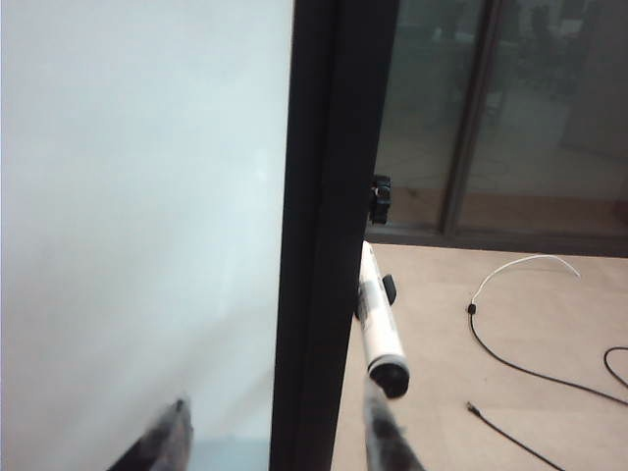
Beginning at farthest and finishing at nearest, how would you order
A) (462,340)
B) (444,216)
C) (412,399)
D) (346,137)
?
(444,216), (462,340), (412,399), (346,137)

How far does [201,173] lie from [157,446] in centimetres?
12.9

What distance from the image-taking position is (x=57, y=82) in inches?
6.81

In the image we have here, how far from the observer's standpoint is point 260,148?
7.31 inches

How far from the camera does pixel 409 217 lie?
1989mm

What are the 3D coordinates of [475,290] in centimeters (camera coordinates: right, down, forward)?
(60.7, 22.2, 174.4)

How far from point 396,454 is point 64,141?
6.89 inches

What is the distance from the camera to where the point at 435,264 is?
74.77 inches

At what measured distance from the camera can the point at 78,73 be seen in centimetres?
17.1

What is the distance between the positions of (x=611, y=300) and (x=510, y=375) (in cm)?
73.3

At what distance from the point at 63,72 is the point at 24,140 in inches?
1.38

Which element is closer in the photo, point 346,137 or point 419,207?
point 346,137

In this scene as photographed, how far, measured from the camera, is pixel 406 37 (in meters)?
1.632

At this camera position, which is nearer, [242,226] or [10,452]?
[242,226]

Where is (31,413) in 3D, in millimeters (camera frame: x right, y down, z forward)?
(-161, 101, 250)

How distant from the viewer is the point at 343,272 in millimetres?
197

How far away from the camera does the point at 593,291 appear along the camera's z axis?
1814mm

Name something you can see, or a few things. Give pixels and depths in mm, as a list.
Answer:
- small black clip [381,199]: 191 mm
- white pen [377,319]: 189 mm
